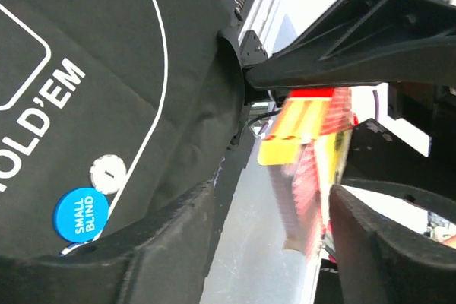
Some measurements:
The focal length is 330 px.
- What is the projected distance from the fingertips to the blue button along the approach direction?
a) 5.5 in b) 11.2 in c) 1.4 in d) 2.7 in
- d
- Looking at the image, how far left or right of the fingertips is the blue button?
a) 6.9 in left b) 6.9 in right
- a
